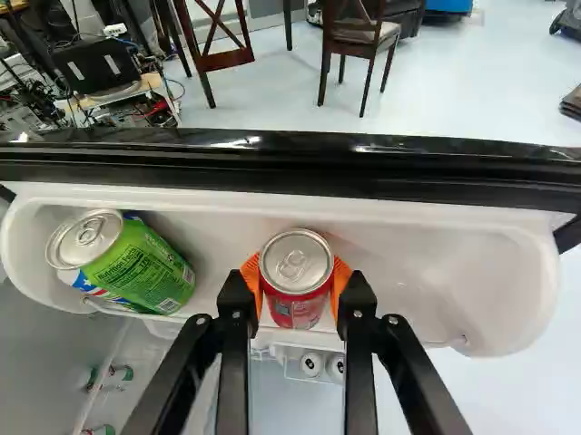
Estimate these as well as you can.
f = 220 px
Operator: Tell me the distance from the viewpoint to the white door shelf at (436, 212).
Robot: 14.2 cm
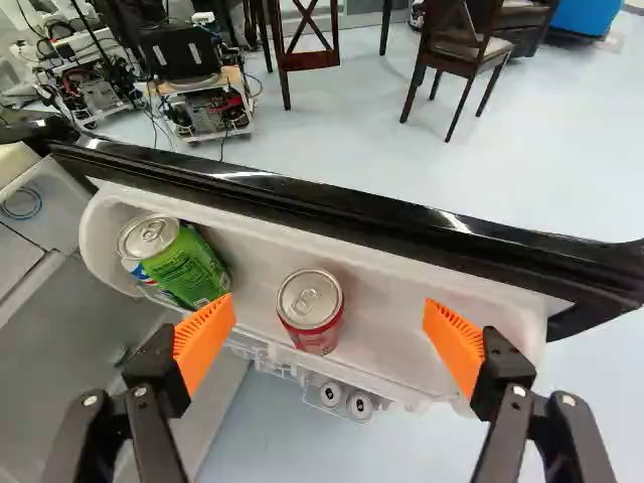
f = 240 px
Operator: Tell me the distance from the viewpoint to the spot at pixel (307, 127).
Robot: 167.2 cm
